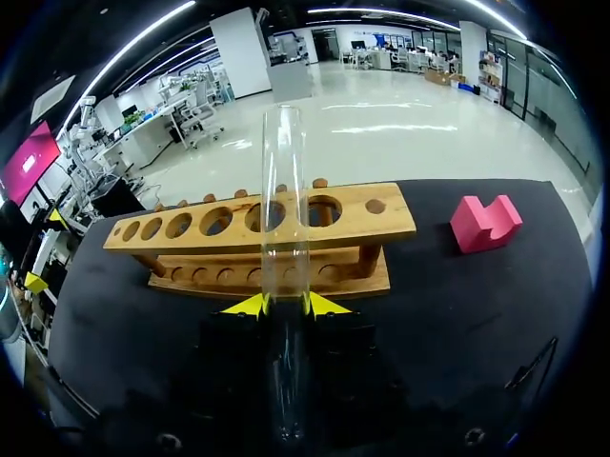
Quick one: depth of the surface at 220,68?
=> approx. 12.6 feet
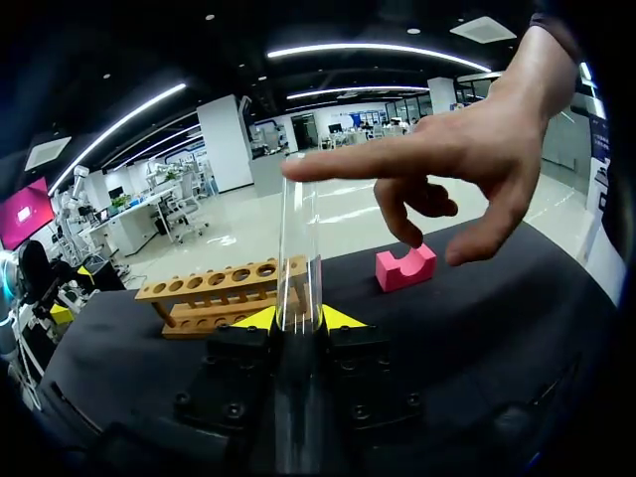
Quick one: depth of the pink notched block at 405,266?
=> approx. 0.9 feet
